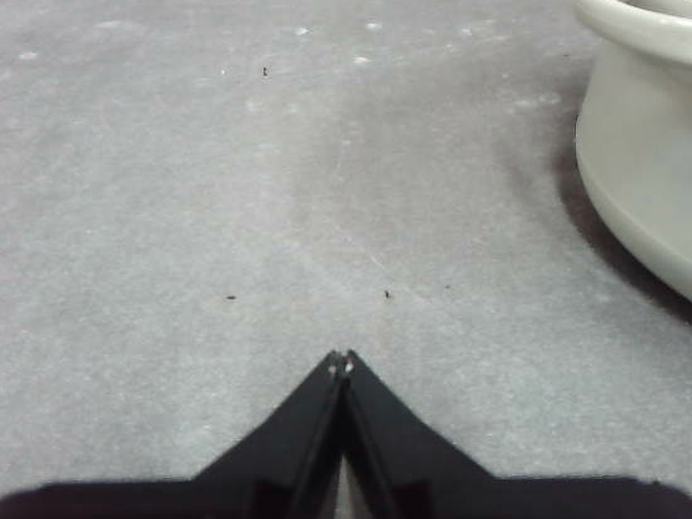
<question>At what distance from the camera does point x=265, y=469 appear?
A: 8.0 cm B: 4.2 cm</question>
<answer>A</answer>
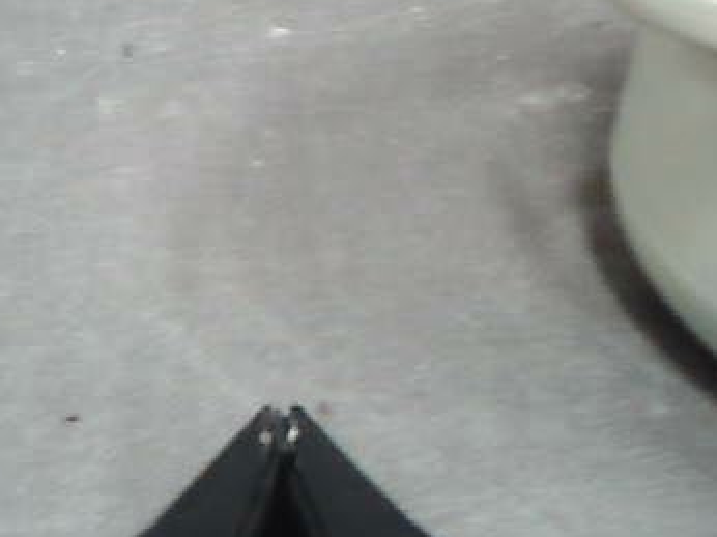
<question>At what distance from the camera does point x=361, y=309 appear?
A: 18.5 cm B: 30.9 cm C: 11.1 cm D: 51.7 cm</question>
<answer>B</answer>
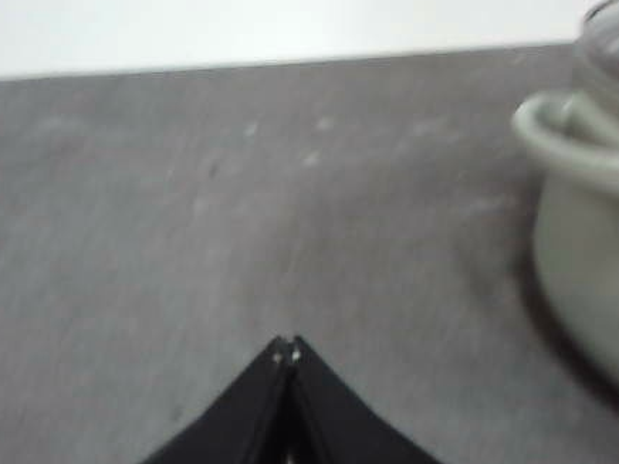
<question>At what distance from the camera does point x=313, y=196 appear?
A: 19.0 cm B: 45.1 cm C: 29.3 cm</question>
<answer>B</answer>
